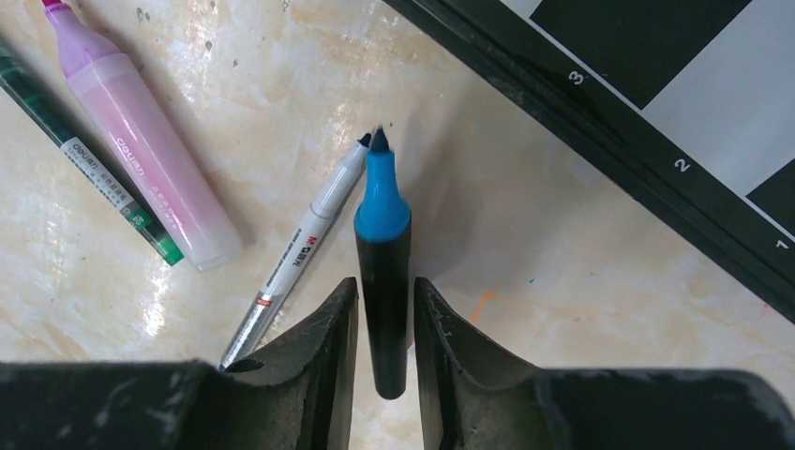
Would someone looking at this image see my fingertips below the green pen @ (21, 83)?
yes

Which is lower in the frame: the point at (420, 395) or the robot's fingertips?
the point at (420, 395)

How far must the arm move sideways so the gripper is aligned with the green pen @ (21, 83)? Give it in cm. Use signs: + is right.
-13.1

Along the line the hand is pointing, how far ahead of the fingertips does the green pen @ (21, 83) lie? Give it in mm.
52

